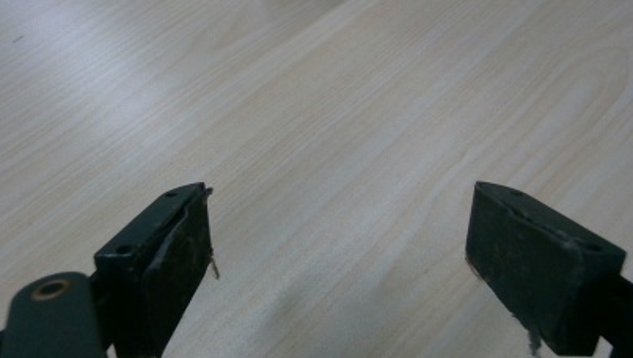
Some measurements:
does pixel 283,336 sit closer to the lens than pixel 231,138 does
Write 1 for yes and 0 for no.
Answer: 1
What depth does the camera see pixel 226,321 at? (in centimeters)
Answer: approximately 13.1 centimetres
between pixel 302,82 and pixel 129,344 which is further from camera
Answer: pixel 302,82
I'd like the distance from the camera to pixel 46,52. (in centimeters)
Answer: approximately 24.4 centimetres
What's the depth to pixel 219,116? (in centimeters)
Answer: approximately 18.6 centimetres
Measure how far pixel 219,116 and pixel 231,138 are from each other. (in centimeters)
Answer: approximately 1.9 centimetres
